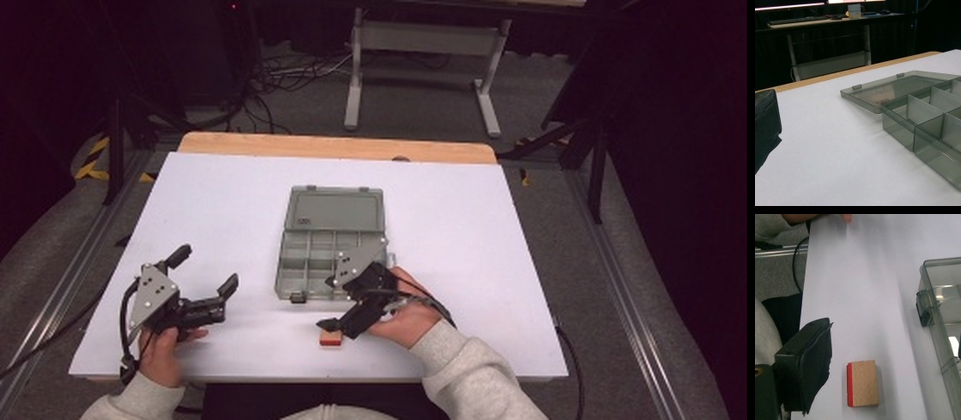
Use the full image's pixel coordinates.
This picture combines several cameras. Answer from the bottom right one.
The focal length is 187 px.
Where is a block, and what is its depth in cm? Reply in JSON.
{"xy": [863, 383], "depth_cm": 15.1}
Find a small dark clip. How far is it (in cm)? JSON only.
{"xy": [923, 307], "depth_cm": 16.8}
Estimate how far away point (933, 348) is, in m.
0.180
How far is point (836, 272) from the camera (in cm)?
22.9
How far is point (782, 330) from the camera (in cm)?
28.9
